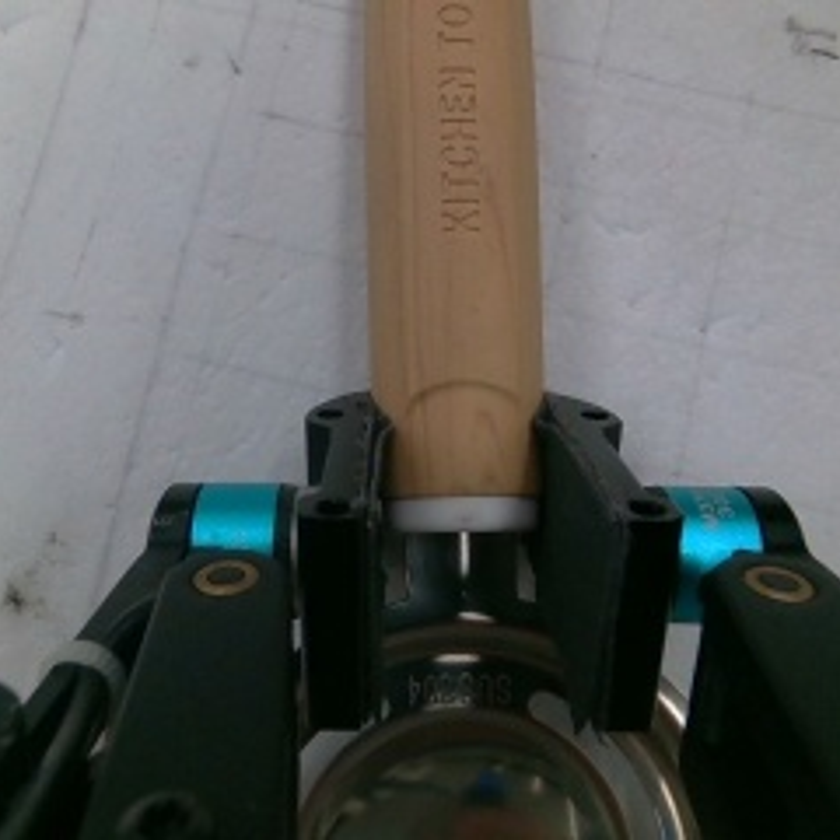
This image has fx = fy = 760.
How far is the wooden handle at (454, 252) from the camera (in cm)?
8.6
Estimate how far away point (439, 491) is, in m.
0.083
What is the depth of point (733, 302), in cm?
11.4
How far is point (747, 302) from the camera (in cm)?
11.4
